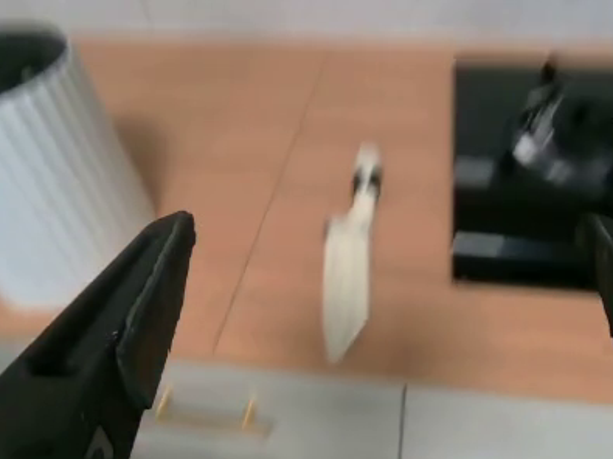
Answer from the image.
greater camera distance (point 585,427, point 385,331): Point 385,331.
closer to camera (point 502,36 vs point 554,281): Point 554,281.
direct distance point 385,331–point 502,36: 55.8 cm.
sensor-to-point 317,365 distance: 40.5 cm.
